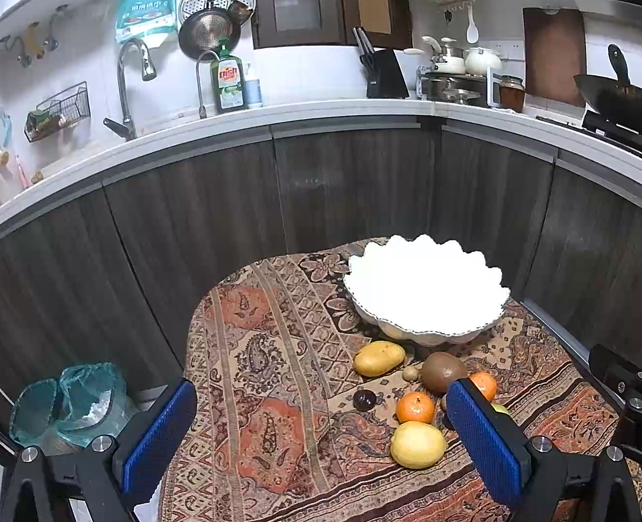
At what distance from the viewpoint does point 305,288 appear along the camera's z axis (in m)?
0.588

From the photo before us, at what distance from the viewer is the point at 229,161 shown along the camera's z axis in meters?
0.622

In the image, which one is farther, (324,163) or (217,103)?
(217,103)

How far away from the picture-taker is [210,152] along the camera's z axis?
0.597 m

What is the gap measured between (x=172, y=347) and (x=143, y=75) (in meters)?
0.821

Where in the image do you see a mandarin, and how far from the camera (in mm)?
[415, 407], 312 mm

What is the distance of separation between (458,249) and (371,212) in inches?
11.91

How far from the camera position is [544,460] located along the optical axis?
50 millimetres

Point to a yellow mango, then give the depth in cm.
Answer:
(379, 358), 39.0 cm

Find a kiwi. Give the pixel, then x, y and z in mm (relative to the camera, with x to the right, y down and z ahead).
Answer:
[443, 372], at (156, 137, 341)

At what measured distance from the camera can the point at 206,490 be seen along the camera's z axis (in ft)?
0.836

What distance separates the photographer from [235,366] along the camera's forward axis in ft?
1.390

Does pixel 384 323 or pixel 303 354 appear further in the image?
pixel 303 354

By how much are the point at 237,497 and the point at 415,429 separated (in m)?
0.215

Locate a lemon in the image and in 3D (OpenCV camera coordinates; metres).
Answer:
(417, 444), at (0.103, 0.190, 0.263)

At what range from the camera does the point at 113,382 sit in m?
0.667

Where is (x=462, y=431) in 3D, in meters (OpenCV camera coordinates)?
(0.051, 0.060, 0.087)

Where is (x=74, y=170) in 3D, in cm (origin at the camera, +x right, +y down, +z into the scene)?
(-52.8, -21.3, 47.1)

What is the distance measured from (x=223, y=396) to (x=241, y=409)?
0.036 meters

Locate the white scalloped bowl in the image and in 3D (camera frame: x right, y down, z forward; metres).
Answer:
[426, 294], at (0.196, 0.060, 0.538)

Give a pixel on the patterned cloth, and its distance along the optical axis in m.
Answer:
(246,353), 0.446 m

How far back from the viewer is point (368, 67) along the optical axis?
1.067 m

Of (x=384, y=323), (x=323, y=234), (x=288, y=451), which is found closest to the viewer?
(x=288, y=451)
